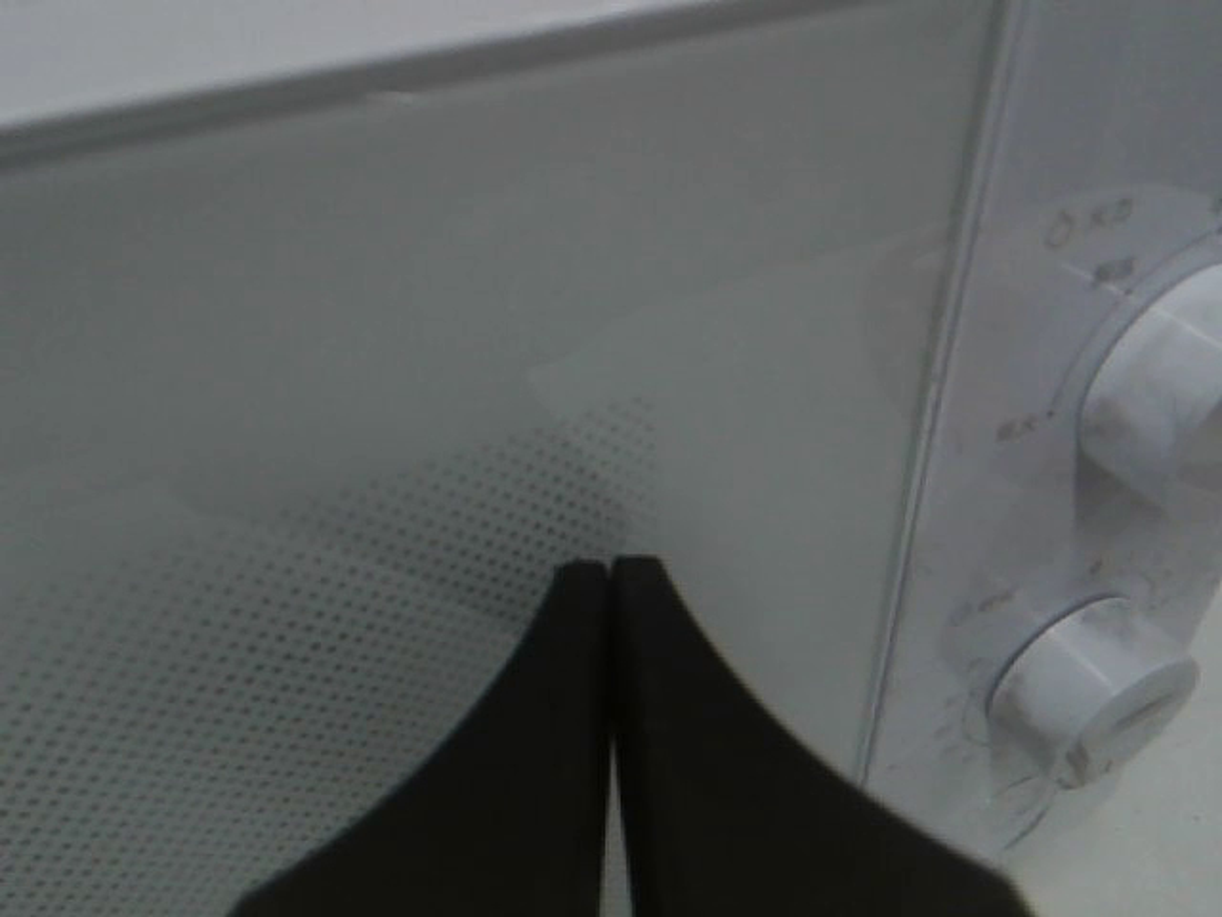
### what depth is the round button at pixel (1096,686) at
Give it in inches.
Roughly 5.5 inches from the viewpoint.

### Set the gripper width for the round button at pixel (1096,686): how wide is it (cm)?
About 2.8 centimeters, judging by the image.

